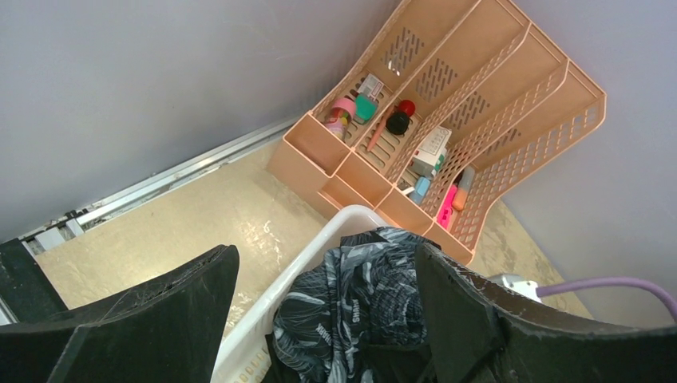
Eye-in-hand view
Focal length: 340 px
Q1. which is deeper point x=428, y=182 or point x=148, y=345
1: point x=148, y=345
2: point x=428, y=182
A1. 2

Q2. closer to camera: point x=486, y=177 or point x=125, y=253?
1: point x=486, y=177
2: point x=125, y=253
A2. 2

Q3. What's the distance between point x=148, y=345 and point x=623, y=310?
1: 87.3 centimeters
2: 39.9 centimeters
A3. 1

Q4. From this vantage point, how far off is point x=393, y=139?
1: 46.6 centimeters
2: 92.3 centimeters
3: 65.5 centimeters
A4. 3

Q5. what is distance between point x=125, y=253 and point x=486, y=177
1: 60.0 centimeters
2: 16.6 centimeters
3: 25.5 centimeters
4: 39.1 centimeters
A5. 1

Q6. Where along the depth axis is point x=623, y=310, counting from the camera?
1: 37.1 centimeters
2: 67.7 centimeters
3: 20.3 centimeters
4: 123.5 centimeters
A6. 2

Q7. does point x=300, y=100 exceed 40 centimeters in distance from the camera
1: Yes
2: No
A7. 1

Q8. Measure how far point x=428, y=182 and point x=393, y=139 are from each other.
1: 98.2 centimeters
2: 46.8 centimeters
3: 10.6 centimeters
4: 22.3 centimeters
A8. 3

